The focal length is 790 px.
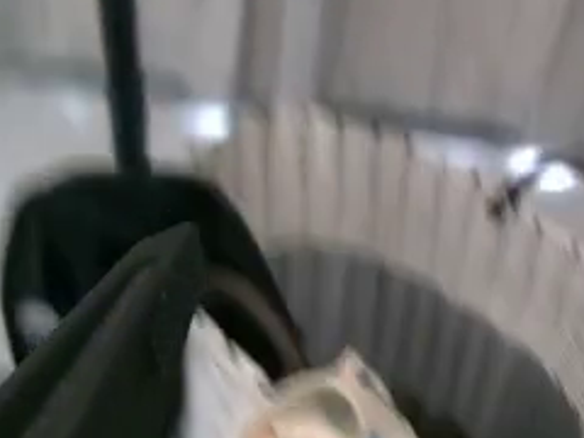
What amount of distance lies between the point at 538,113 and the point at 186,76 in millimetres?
661

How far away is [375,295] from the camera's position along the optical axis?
82.8cm

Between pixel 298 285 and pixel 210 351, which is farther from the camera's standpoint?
pixel 298 285

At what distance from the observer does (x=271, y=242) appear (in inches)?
31.67

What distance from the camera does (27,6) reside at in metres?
1.496

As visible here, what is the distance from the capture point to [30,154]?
136.8cm

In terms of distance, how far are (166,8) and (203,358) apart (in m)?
1.092

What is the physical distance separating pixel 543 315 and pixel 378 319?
0.731ft

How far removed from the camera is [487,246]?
0.678 m

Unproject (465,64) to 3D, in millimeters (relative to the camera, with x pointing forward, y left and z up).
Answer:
(1458, -327, 290)

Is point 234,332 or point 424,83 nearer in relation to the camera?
point 234,332

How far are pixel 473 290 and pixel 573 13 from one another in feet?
2.687

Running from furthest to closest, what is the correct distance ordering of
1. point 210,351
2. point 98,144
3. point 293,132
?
point 98,144 → point 293,132 → point 210,351

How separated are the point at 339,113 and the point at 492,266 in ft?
2.828

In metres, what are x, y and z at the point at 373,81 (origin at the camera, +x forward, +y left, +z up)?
(1.490, -0.157, 0.257)

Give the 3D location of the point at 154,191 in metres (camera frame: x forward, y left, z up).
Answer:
(0.490, 0.078, 0.016)

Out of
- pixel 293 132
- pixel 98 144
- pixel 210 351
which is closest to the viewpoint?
pixel 210 351

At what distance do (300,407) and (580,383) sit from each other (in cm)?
33.7

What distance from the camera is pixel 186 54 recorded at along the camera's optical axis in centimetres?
150.8

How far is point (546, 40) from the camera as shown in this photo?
1387mm

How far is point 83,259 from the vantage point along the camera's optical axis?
0.463 meters

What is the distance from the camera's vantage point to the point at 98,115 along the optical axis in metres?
1.461
